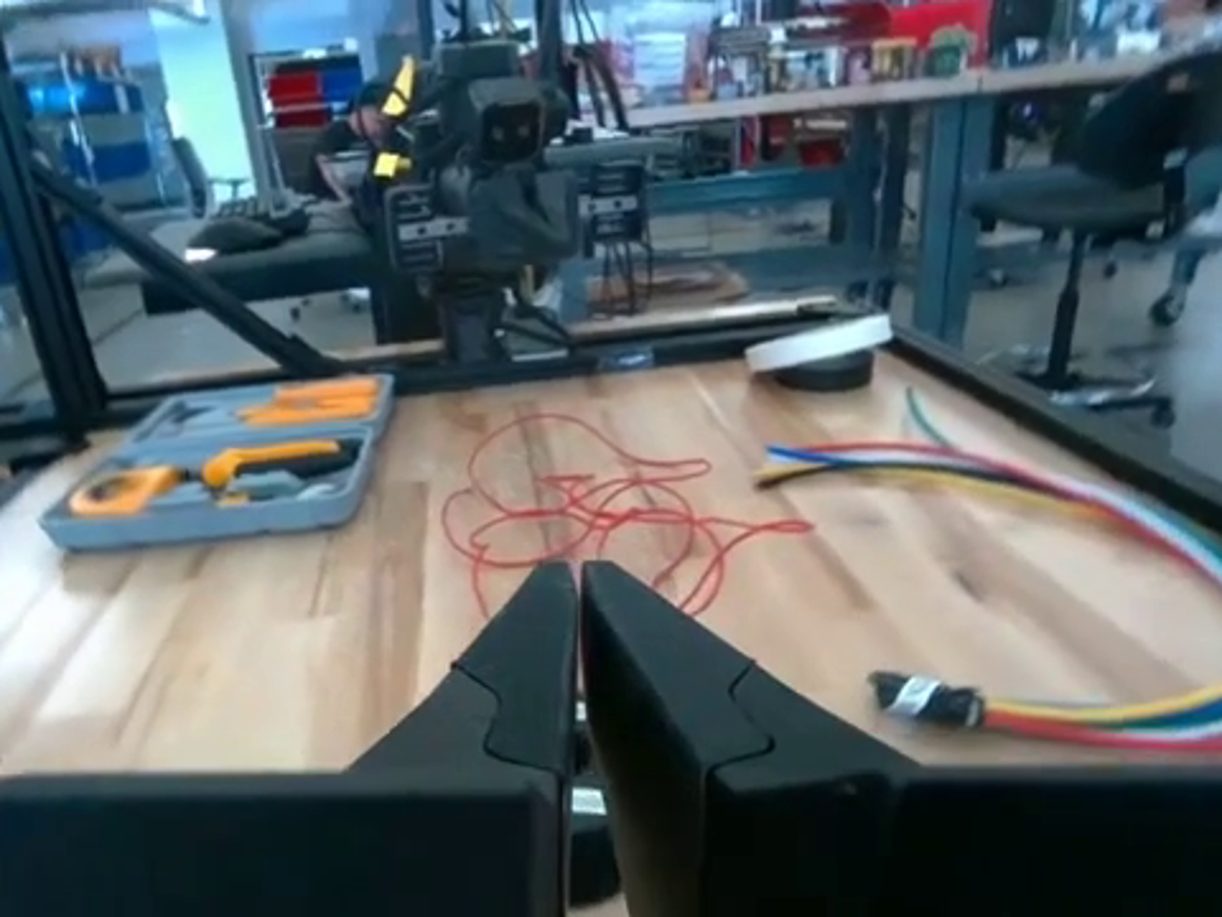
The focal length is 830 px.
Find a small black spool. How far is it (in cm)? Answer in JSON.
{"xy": [843, 373], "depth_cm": 65.4}
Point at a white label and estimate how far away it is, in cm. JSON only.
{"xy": [915, 691], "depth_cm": 31.3}
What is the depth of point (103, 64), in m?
4.92
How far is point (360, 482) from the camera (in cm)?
54.8
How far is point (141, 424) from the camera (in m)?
0.68
